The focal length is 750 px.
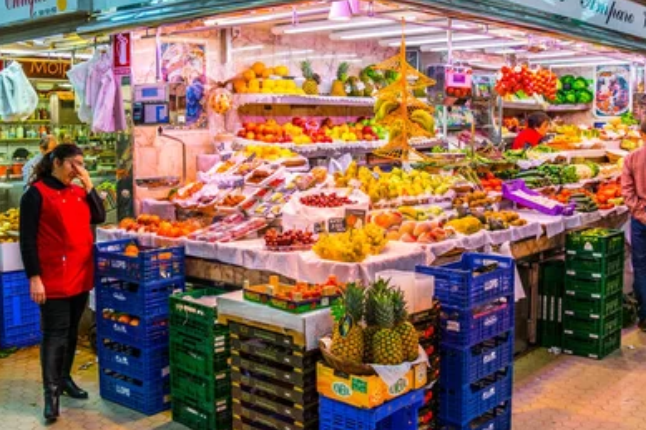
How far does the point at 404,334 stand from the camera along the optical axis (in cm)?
341

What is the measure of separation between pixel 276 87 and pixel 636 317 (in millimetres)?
4020

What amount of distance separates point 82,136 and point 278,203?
33.4 ft

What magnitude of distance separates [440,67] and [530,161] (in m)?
1.53

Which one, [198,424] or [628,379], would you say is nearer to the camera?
[198,424]

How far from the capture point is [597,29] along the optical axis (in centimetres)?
756

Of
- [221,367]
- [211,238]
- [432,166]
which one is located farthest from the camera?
[432,166]

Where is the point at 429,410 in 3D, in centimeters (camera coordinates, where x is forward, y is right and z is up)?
(395, 56, -102)

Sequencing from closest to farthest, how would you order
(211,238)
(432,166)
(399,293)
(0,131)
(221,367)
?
1. (399,293)
2. (221,367)
3. (211,238)
4. (432,166)
5. (0,131)

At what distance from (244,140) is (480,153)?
2.50 metres

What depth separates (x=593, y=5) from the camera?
7.47 metres

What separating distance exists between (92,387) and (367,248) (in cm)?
221

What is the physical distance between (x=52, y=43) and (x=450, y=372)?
564 cm

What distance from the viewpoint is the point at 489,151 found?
7932 mm

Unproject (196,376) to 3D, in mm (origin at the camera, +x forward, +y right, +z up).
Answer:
(4361, -719, -916)

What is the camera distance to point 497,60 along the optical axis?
34.4ft

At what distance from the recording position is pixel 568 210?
6.21 m

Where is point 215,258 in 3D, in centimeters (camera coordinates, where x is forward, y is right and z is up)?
(502, -72, -28)

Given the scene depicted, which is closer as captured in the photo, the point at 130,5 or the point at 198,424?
the point at 198,424

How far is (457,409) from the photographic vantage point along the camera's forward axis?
396 cm

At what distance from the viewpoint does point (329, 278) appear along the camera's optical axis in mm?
4179

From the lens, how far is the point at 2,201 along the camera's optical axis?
36.9 feet
